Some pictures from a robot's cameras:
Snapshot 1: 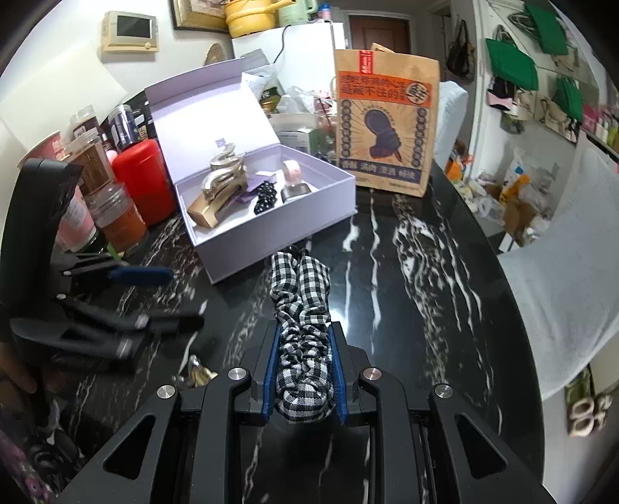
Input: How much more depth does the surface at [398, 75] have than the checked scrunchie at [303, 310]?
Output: About 12 centimetres.
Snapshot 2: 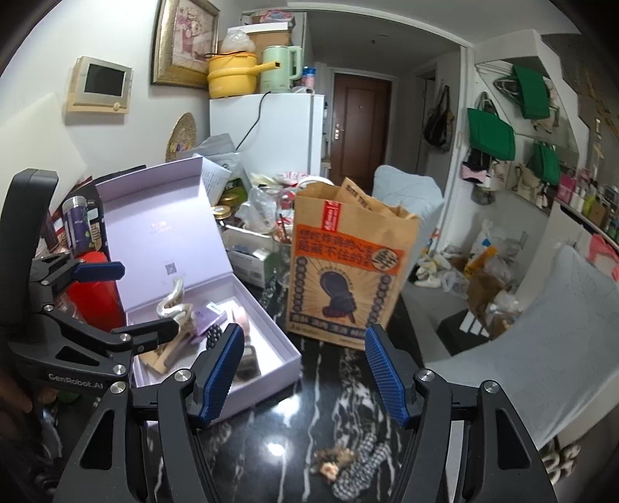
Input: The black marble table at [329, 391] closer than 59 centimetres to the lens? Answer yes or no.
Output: yes
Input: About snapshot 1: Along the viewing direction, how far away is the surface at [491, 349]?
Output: The depth is 17 centimetres.
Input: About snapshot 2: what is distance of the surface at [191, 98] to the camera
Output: Looks like 78 centimetres.
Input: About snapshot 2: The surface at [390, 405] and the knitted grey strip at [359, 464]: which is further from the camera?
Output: The knitted grey strip at [359, 464] is further away.
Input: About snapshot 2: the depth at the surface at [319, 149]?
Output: Somewhere near 95 centimetres.
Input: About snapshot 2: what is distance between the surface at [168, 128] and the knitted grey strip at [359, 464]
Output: Just about 108 centimetres.
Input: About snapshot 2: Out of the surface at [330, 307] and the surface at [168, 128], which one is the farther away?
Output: That's the surface at [168, 128].
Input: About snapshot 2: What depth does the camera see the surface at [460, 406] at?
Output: Depth: 6 centimetres.
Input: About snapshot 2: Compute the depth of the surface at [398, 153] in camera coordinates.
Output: Around 304 centimetres.
